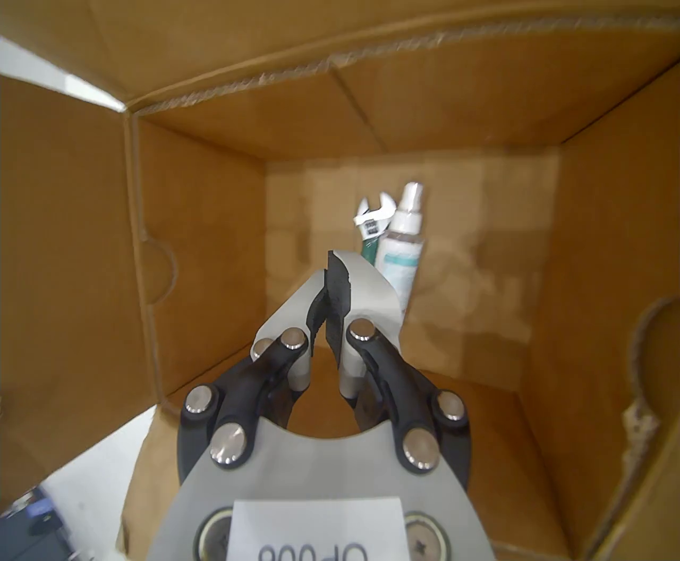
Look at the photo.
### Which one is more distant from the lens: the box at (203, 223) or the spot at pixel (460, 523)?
box at (203, 223)

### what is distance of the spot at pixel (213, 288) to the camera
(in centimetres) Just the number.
25.2

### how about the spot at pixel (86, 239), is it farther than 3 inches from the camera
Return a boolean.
True

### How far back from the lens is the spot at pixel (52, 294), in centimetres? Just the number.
14.1

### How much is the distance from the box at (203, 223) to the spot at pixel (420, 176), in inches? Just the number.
8.2

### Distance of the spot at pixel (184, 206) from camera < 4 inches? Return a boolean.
False

